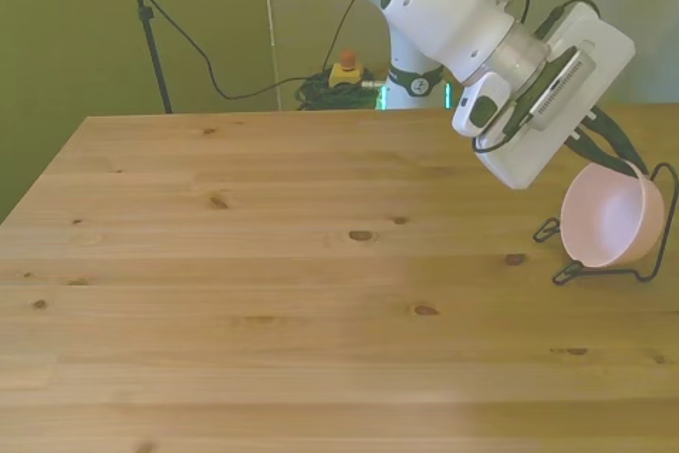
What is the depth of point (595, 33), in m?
0.582
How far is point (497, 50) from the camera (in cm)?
56.0
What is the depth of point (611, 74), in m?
0.585
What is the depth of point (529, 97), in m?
0.579
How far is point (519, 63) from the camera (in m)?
0.561
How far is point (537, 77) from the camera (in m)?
0.574
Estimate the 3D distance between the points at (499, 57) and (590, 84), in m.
0.108
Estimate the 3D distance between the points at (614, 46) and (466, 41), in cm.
15.8
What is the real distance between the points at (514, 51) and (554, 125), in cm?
9.3
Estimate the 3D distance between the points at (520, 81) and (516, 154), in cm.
7.8
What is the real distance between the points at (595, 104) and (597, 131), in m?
0.029
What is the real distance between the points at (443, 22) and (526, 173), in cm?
18.2
